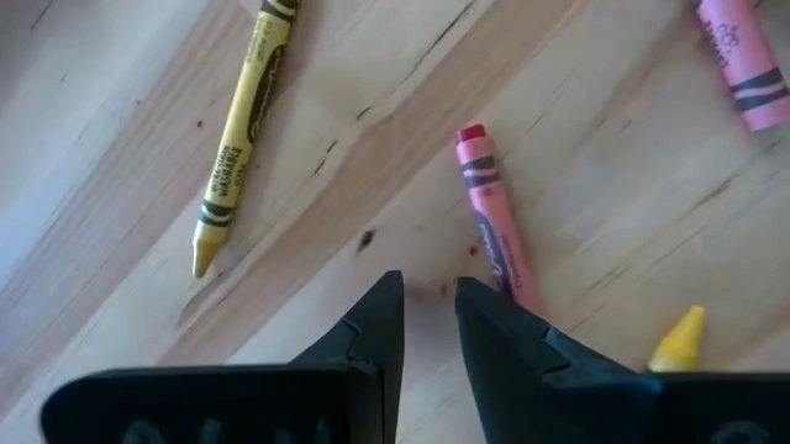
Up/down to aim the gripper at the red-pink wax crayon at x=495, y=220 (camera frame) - Up.
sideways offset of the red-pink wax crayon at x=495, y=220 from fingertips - Right by 0.014 m.
